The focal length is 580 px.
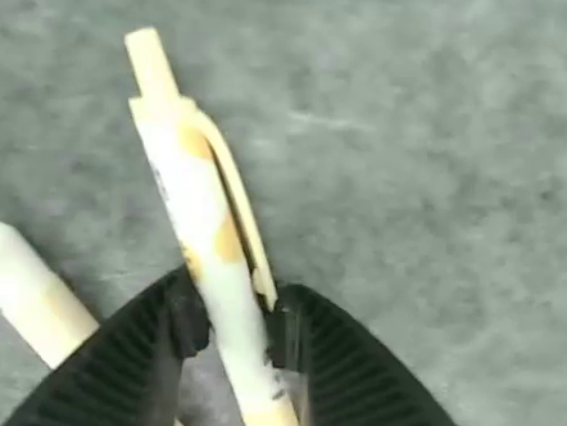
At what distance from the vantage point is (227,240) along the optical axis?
124 mm

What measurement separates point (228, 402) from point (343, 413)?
0.067 m

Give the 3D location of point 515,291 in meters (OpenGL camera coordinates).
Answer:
(0.053, -0.018, -0.134)

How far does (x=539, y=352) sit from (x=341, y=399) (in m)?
0.067

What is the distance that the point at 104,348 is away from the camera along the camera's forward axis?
100mm

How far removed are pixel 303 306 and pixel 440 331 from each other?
0.040 metres

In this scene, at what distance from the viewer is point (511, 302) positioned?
0.134m

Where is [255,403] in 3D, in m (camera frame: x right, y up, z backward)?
(-0.006, -0.043, -0.131)

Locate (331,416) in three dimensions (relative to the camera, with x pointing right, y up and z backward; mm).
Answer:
(7, -32, -91)

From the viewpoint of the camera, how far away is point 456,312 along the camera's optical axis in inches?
5.41

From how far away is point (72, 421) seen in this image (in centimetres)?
8.4

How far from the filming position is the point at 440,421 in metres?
0.089

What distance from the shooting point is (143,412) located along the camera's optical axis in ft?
0.287

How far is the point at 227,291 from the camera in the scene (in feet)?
0.395

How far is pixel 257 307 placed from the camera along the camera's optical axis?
12.7cm
